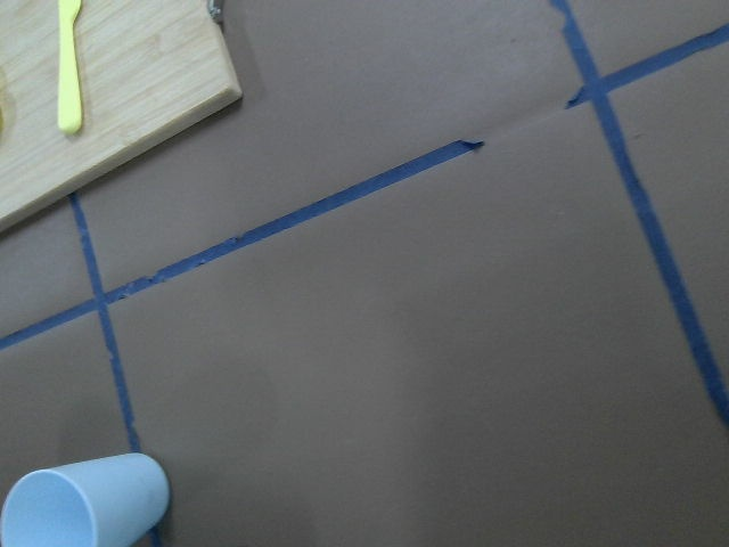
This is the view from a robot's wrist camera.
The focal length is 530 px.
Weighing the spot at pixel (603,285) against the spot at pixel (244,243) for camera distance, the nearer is the spot at pixel (603,285).
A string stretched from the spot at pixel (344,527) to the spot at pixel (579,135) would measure 11.7 inches.
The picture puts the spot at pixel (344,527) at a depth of 14.0 inches.
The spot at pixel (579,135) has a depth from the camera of 12.9 inches.
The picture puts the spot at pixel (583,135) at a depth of 12.8 inches.
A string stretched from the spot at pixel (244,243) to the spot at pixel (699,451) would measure 12.6 inches.
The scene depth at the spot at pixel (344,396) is 14.2 inches.
